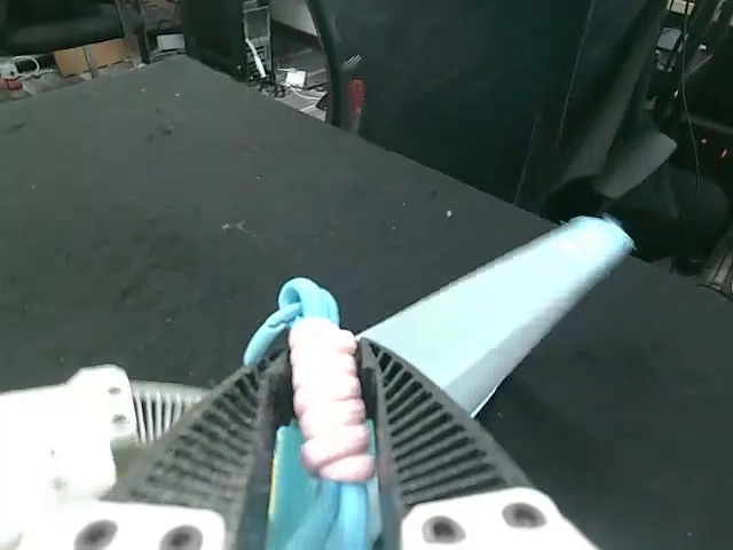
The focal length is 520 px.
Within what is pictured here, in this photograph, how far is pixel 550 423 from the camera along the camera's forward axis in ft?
0.993

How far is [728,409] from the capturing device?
1.028ft

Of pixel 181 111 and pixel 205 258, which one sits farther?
pixel 181 111

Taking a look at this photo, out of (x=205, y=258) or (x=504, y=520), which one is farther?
(x=205, y=258)

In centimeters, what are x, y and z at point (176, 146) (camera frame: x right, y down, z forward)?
(-17.1, -11.7, 48.9)

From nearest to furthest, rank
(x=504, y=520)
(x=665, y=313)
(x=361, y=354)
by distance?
(x=504, y=520), (x=361, y=354), (x=665, y=313)

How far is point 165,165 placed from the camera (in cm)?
46.8

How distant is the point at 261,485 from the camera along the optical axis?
0.092 meters

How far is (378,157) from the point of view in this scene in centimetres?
49.0

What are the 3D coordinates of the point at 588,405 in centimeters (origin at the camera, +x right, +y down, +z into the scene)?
(13.7, 8.0, 31.2)

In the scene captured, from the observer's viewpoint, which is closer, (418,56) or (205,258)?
(205,258)

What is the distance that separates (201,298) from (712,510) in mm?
326

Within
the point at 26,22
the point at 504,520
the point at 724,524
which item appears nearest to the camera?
the point at 504,520

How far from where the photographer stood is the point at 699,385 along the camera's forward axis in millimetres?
324

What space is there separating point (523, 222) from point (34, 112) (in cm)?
48.4

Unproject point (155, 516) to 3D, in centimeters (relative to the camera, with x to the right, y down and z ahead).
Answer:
(-2.9, 3.5, 7.4)

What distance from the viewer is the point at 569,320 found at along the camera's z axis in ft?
1.173

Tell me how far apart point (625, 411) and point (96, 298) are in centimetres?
34.6

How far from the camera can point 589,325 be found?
0.355 m

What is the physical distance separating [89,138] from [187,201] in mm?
143

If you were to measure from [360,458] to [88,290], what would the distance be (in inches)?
12.28

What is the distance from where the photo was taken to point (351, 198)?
1.455 feet

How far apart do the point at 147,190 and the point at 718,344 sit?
0.446m
